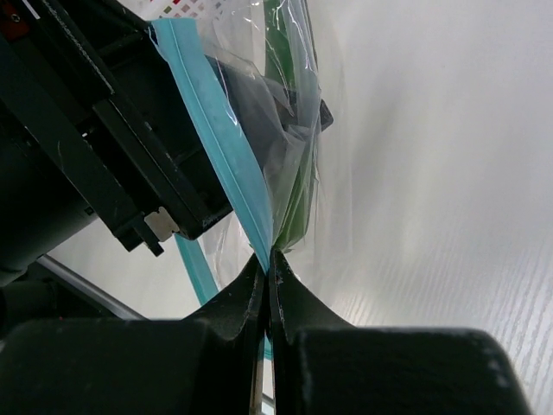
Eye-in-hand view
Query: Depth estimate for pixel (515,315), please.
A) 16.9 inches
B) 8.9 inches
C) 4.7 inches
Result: B) 8.9 inches
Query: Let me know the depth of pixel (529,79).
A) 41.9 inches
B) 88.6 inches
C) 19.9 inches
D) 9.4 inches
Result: D) 9.4 inches
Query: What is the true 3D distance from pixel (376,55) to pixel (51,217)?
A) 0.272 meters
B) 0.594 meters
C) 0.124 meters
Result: A) 0.272 meters
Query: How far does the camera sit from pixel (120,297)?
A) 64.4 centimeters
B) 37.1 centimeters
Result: B) 37.1 centimeters
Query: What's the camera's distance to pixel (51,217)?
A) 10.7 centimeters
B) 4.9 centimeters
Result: A) 10.7 centimeters
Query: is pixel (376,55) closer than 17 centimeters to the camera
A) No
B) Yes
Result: A) No
